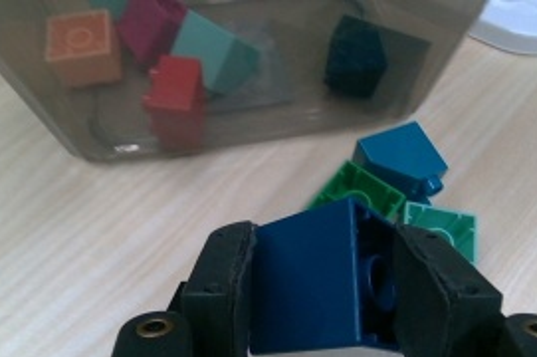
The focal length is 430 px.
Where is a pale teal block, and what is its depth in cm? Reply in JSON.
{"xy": [207, 42], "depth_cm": 15.9}
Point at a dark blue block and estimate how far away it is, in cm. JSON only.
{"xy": [355, 66], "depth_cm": 18.8}
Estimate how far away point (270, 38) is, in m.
0.163
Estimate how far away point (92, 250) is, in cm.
19.8
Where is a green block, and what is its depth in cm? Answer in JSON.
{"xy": [452, 223], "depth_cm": 19.2}
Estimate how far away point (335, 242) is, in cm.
9.2
